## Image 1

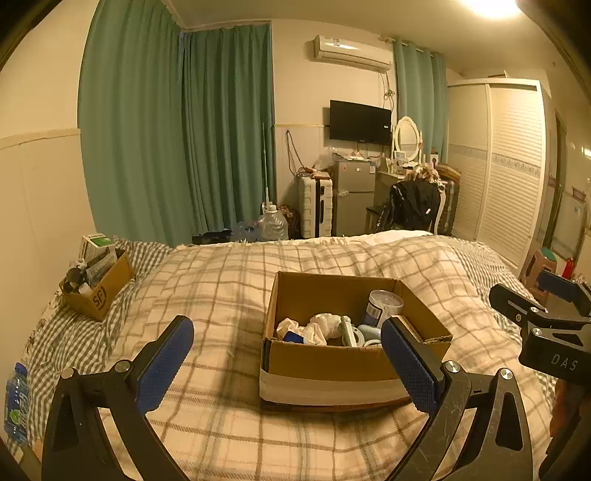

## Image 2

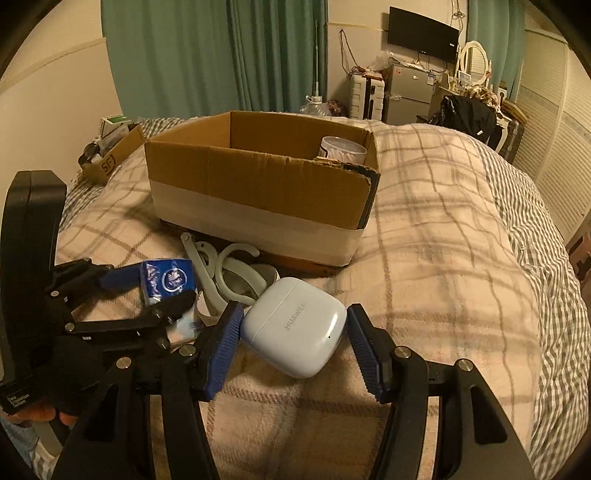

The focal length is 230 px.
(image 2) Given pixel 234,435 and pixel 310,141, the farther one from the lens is pixel 310,141.
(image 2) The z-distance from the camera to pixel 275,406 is 10.1 cm.
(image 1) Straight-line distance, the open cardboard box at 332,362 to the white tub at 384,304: 17.1 cm.
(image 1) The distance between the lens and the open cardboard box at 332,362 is 19.1 cm.
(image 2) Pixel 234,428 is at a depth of 9.4 cm.
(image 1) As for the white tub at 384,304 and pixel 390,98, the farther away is pixel 390,98.
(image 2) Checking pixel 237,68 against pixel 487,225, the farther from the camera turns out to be pixel 237,68.
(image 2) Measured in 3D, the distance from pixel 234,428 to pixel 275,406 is 2.9 cm.
